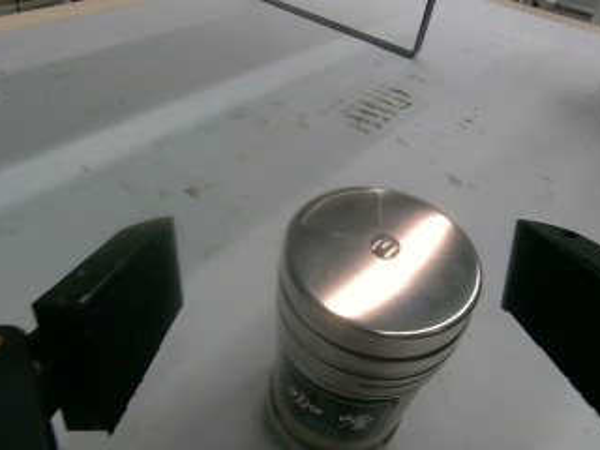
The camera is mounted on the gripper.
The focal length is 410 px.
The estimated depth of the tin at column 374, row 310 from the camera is 0.07 m.
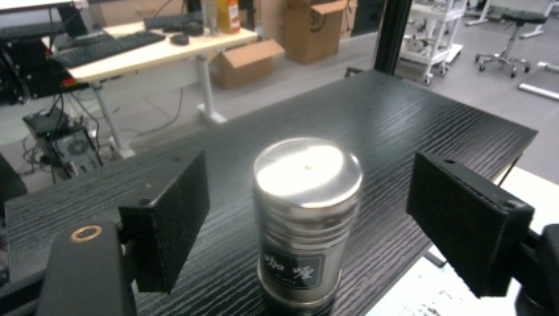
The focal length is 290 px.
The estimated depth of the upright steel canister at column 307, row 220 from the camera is 0.09 m.
